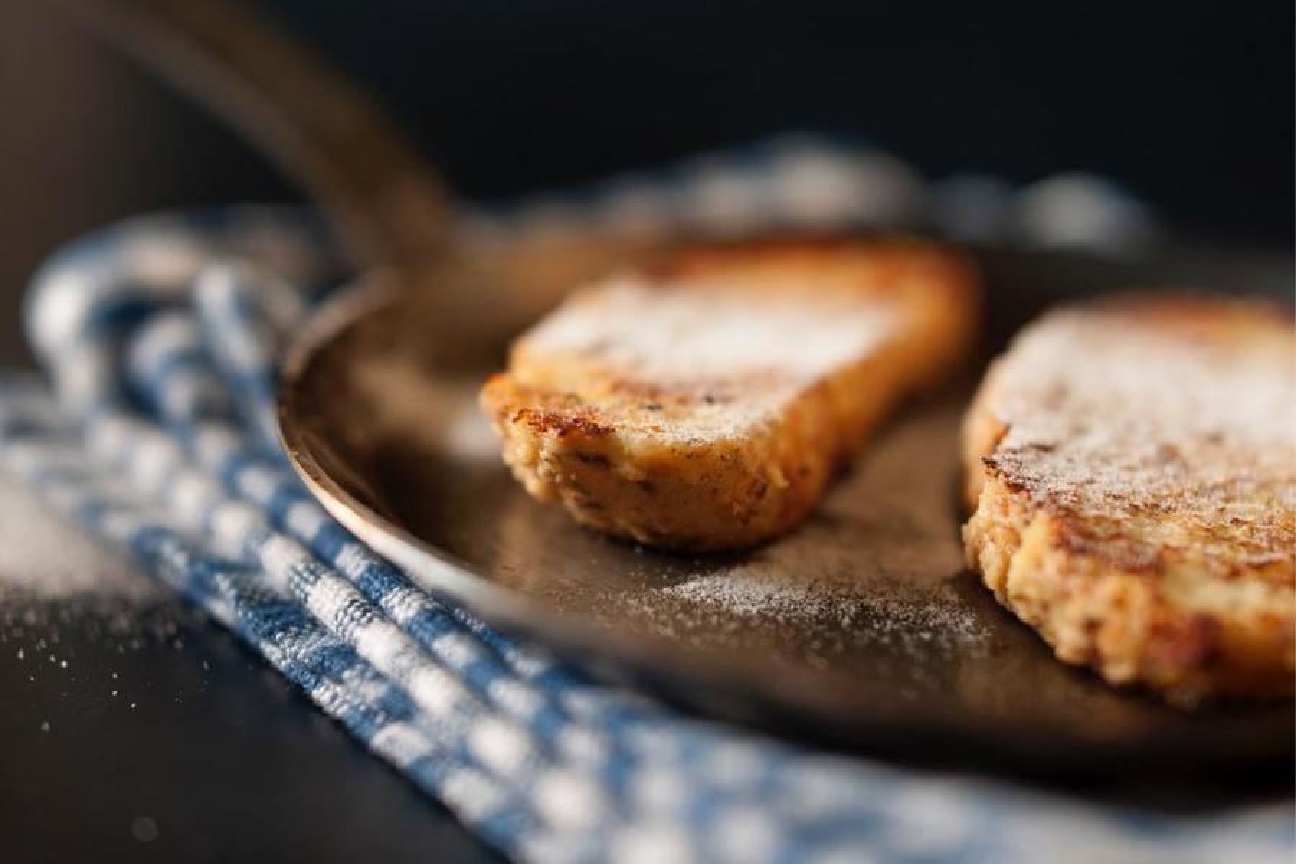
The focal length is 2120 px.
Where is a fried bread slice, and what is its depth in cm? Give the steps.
Location: (723, 380)
Edges: (507, 462), (974, 290)
Size in the image = √((974 − 507)² + (462 − 290)²) = 498 px
True size ≈ 8.5 cm
Distance = focal length × true size / size in the image = 2120 × 8.5 / 498 = 36.2 cm
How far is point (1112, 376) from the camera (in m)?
0.373
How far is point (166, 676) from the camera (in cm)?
32.1
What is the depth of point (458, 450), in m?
0.372
